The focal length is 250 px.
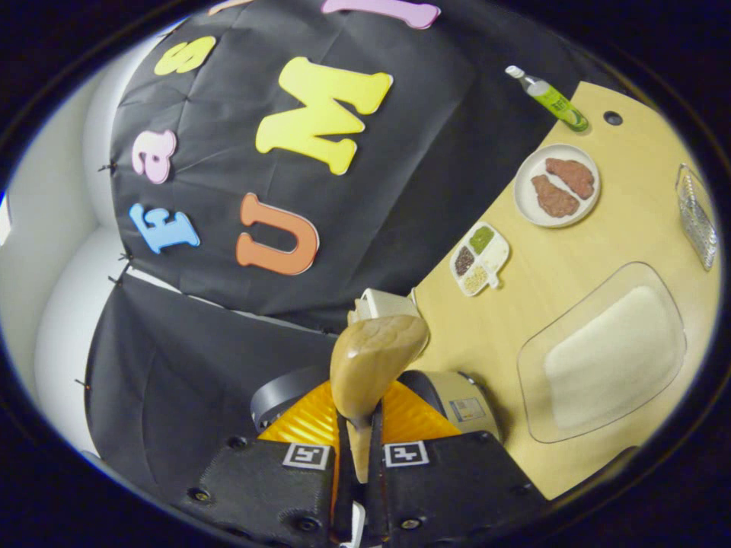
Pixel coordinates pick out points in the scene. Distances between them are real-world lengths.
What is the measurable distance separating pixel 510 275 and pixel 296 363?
89.0 cm

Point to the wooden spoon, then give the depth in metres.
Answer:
[375,359], 0.082 metres

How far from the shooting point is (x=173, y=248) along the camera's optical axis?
2.606 feet

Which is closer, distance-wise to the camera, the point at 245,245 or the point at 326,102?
the point at 326,102

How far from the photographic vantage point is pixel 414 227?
73.3cm

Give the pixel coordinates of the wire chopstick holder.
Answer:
[697,217]

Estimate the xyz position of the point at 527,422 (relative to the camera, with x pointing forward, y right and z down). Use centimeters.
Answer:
(27.1, 28.3, 28.4)

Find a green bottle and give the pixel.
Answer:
[549,95]

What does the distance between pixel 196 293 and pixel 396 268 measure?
865 mm

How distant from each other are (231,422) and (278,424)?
49.84 inches

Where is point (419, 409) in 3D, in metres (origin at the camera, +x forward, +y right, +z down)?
(0.095, 0.026, 0.071)

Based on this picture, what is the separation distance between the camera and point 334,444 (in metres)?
0.070

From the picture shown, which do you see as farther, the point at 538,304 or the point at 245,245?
the point at 245,245

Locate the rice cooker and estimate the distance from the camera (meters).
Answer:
(459, 399), 0.319 meters

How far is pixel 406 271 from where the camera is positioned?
851mm

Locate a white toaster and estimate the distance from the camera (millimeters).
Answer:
(385, 304), 670 millimeters

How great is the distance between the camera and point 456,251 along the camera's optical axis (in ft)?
2.136

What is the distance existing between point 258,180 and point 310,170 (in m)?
0.173

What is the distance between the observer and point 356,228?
0.755 metres

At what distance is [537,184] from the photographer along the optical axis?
0.394m

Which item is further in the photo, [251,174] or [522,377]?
[251,174]

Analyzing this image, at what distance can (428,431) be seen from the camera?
0.077m
